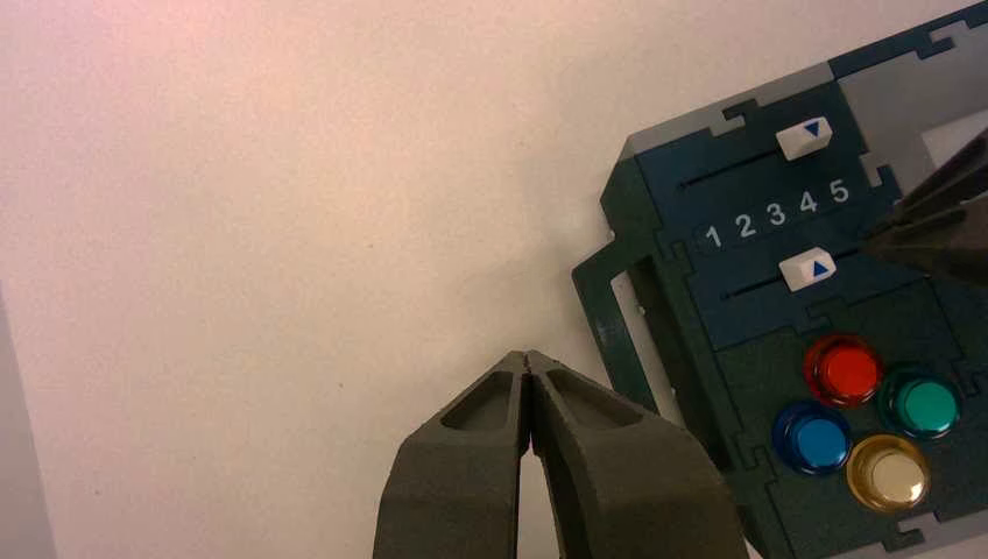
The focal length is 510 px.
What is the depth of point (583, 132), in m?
0.330
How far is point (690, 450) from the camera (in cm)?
8.1
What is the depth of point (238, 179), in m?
0.351
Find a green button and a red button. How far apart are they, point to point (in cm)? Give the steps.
Green button: pixel (927, 404), depth ≈ 21.1 cm
Red button: pixel (841, 366), depth ≈ 21.6 cm
Difference in the image plane ≈ 3.7 cm
Depth difference = 21.6 − 21.1 = 0.5 cm
Total distance = √(difference in the image plane² + depth difference²) = √(3.7² + 0.5²) = 3.7 cm
